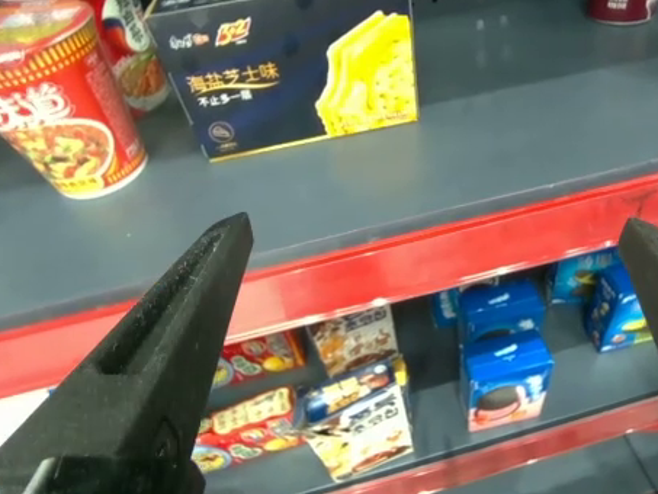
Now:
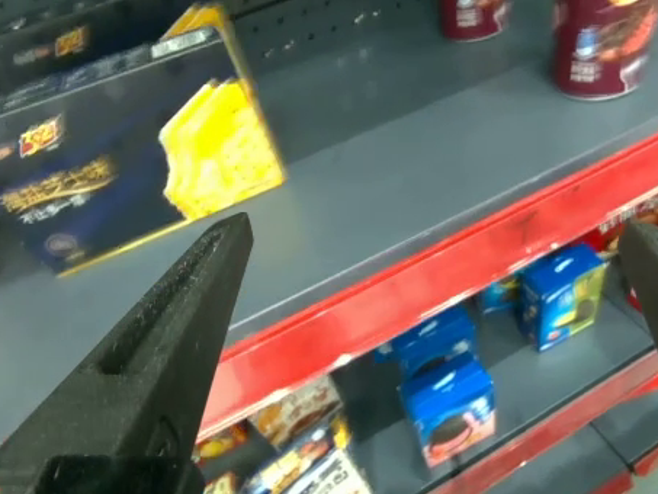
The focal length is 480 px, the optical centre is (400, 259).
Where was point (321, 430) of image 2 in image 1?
[383, 366]
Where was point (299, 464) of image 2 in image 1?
[358, 390]
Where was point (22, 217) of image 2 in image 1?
[200, 99]
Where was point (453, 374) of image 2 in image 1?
[516, 346]
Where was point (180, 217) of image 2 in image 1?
[322, 130]
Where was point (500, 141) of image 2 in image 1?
[632, 120]
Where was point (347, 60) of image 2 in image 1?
[488, 23]
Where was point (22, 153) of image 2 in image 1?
[217, 42]
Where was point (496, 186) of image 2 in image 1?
[622, 159]
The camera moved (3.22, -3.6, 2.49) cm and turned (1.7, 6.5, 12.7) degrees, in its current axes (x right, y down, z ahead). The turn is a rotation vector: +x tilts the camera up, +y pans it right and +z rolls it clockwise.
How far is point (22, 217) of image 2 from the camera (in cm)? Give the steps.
Match in image 1: (200, 99)
Lens distortion: small
Without the rotation = (200, 99) rotated by (-1.7, -6.5, -12.7) degrees = (104, 162)
Parallax in x = 104 - 22 = 82 px
Pixels from centre = 104 - 400 = -296 px
Depth = (focal length · move right - pixels from centre · move ahead) / parallax = (480 · 3.22 - (-296) · 2.49) / 82 = (1545.6 - (-737.04)) / 82 = 2282.64 / 82 = 27.8 cm
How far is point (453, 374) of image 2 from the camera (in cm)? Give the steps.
Match in image 1: (516, 346)
Lens distortion: small
Without the rotation = (516, 346) rotated by (-1.7, -6.5, -12.7) degrees = (478, 337)
Parallax in y = 337 - 374 = -37 px
Pixels from centre = 337 - 259 = 78 px
Depth = (focal length · move down - pixels from centre · move ahead) / parallax = (480 · (-3.6) - 78 · 2.49) / (-37) = (-1728 - 194.22) / (-37) = -1922.22 / (-37) = 52.0 cm
